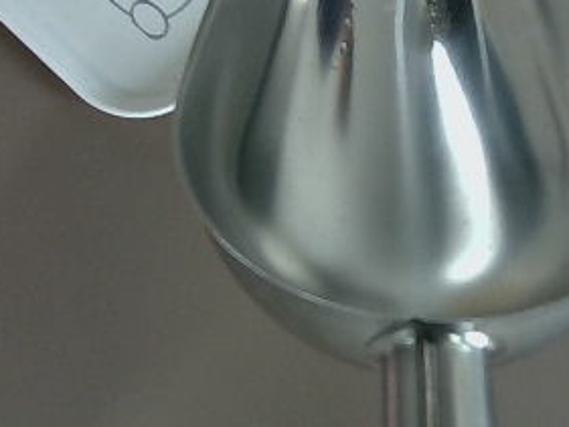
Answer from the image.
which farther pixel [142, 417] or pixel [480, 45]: pixel [142, 417]
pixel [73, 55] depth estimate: 38.9 centimeters
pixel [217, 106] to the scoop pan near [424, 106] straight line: 3.3 centimeters
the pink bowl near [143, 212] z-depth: not in the image
